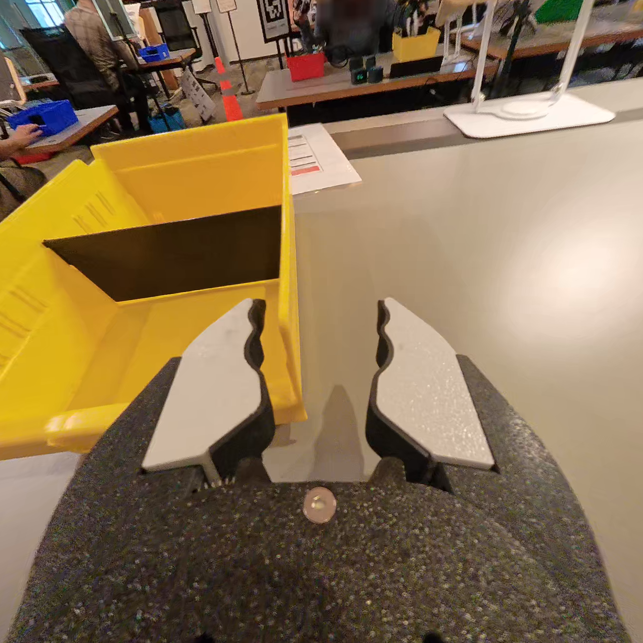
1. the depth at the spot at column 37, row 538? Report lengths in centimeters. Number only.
16.1
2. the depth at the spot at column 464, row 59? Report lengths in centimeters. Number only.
143.2
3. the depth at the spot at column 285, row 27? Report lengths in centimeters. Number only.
206.2
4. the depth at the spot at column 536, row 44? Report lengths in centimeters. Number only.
129.1
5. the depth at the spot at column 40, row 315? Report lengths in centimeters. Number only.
20.6
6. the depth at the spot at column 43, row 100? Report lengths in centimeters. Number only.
300.3
